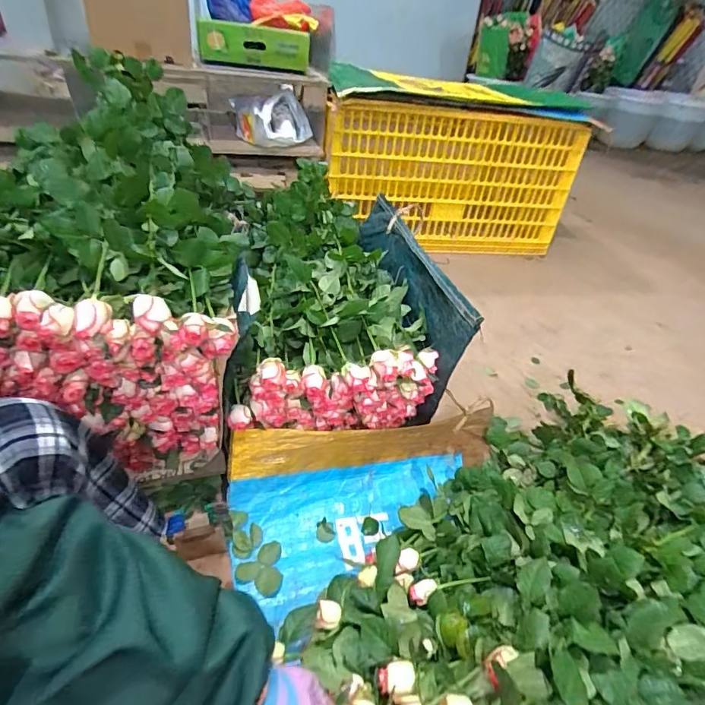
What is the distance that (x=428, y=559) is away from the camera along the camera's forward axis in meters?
0.79

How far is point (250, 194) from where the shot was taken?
1.22m

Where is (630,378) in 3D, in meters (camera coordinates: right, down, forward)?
(0.860, 0.081, 1.383)

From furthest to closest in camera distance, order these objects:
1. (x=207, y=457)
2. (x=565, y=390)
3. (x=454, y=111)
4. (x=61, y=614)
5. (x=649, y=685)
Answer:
1. (x=454, y=111)
2. (x=565, y=390)
3. (x=207, y=457)
4. (x=649, y=685)
5. (x=61, y=614)

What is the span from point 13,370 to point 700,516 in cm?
111.8

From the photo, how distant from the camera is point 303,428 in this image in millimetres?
830

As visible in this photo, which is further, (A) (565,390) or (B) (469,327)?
(A) (565,390)

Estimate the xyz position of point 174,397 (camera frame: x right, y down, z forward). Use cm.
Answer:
(-28.1, 7.1, 70.5)

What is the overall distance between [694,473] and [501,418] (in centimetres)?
40.2

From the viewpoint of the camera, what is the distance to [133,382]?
26.17 inches

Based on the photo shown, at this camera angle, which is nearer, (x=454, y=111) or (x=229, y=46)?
(x=229, y=46)

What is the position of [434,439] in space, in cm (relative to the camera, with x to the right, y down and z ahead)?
(16.9, 18.0, 92.3)

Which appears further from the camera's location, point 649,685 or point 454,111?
point 454,111

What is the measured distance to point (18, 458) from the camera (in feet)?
1.22

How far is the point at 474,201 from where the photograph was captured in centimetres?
190.8

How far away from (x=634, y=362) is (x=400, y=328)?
988 mm

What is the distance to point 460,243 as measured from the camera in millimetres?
1998

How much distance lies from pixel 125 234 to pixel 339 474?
0.57 m

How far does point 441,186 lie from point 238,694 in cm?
183.5

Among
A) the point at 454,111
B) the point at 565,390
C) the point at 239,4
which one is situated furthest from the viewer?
the point at 454,111

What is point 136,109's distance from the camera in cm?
89.2

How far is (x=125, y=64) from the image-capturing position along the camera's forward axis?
0.96 m

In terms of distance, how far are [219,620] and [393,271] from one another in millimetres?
823
